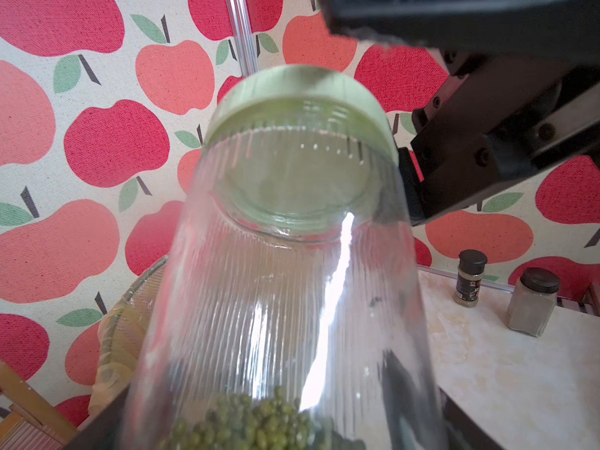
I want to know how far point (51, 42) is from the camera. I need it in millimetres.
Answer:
about 355 millimetres
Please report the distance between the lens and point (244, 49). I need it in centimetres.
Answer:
about 63.5 centimetres
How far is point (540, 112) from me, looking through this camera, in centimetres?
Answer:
about 9.7 centimetres
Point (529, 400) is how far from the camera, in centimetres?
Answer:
about 39.0 centimetres
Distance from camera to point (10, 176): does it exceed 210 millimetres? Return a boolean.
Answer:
true
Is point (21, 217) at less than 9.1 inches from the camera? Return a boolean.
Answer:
false
